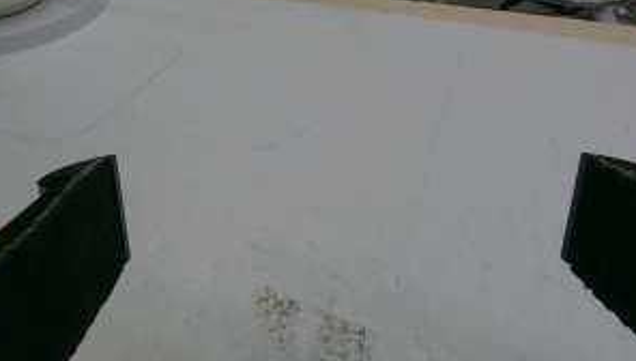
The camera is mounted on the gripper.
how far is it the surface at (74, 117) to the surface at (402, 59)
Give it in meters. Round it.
Approx. 0.23 meters
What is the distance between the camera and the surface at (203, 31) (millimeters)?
Approx. 378 millimeters
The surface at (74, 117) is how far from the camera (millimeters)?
Approx. 291 millimeters
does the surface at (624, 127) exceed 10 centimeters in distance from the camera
Yes
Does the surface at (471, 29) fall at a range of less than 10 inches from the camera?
No
